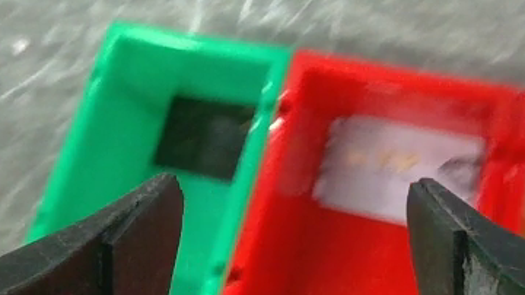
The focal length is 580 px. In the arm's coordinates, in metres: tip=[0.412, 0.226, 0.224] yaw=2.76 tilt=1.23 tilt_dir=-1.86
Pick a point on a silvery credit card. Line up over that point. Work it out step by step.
Silvery credit card: at (374, 155)
Going straight down, the gripper lands at: (398, 260)
Offset right in the picture ≈ -0.013 m
Offset up in the picture ≈ 0.065 m
Picture right, in the arm's axes = (cos(yaw), sin(yaw)) = (cos(2.76), sin(2.76)) = (-0.928, 0.372)
Picture up, in the arm's axes = (-sin(yaw), cos(yaw)) = (-0.372, -0.928)
Move = offset right × picture right + offset up × picture up = -0.013 × (-0.928, 0.372) + 0.065 × (-0.372, -0.928) = (-0.012, -0.065) m
New position = tip + move = (0.412, 0.226) + (-0.012, -0.065) = (0.400, 0.161) m
Length of the move = √((-0.012)² + (-0.065)²) = 0.066 m
Lined up before the move (within 0.02 m)? 0.066 ≥ 0.02, so no
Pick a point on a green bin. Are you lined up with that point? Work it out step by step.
Green bin: at (153, 75)
Going straight down, the gripper lands at: (398, 260)
Offset right in the picture ≈ -0.151 m
Offset up in the picture ≈ 0.117 m
Picture right, in the arm's axes = (cos(yaw), sin(yaw)) = (cos(2.76), sin(2.76)) = (-0.928, 0.372)
Picture up, in the arm's axes = (-sin(yaw), cos(yaw)) = (-0.372, -0.928)
Move = offset right × picture right + offset up × picture up = -0.151 × (-0.928, 0.372) + 0.117 × (-0.372, -0.928) = (0.097, -0.165) m
New position = tip + move = (0.412, 0.226) + (0.097, -0.165) = (0.509, 0.061) m
Length of the move = √(0.097² + (-0.165)²) = 0.191 m
Lined up (within 0.02 m)? 0.191 ≥ 0.02, so no
